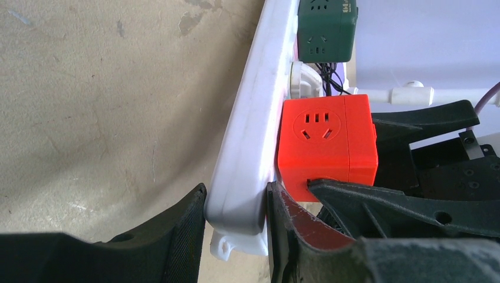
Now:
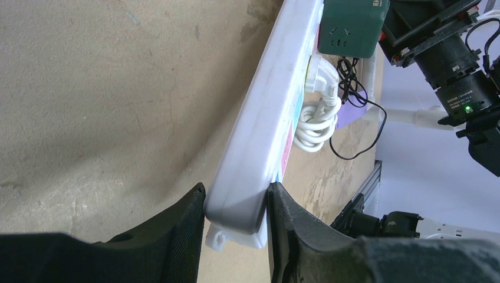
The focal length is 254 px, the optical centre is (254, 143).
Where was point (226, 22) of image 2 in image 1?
[158, 14]
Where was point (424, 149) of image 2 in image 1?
hidden
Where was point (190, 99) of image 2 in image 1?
[124, 108]
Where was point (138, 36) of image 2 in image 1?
[33, 39]
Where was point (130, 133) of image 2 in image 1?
[43, 159]
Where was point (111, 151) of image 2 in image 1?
[19, 184]
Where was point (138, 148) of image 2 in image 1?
[60, 175]
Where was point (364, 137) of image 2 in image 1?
hidden
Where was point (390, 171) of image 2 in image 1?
hidden
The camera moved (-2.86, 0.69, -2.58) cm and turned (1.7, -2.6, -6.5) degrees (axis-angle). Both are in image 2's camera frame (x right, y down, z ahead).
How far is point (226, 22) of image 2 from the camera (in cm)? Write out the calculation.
Same point in image 1: (158, 14)
Lens distortion: small
Without the rotation = (158, 14) rotated by (-1.7, 2.6, 6.5) degrees = (186, 16)
Parallax in x = 186 - 226 = -40 px
Pixels from centre = 186 - 254 = -68 px
Depth = (focal length * move right - pixels from centre * move ahead) / parallax = (254 * (-2.86) - (-68) * (-2.58)) / (-40) = (-726.44 - 175.44) / (-40) = -901.88 / (-40) = 22.5 cm
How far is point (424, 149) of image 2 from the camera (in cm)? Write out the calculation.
Same point in image 1: hidden, so can't triangulate
Depth by eye ~ 72.4 cm
